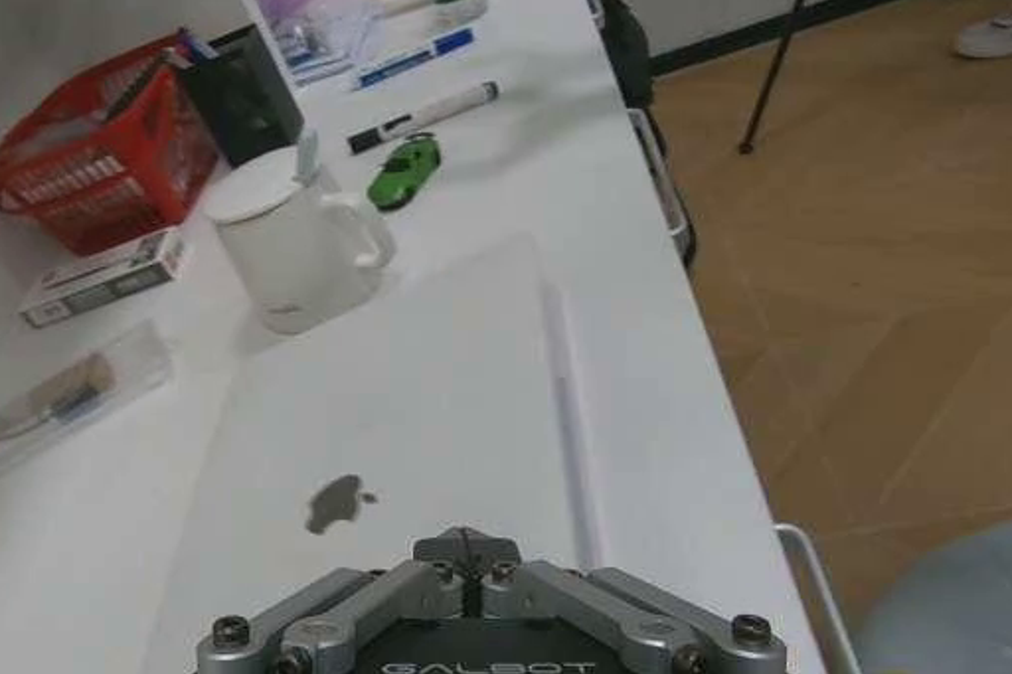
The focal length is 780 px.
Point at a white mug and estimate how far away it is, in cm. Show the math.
Pixel: (309, 248)
Opposite edges: (265, 154), (343, 311)
Apparent span = √((343 − 265)² + (311 − 154)²) = 175 px
Physical span ≈ 11.8 cm
Depth = focal length × physical span ÷ apparent span = 780 × 11.8 ÷ 175 = 52.6 cm
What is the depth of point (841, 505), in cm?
108.6
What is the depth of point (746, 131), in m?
1.837
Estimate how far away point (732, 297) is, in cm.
144.7
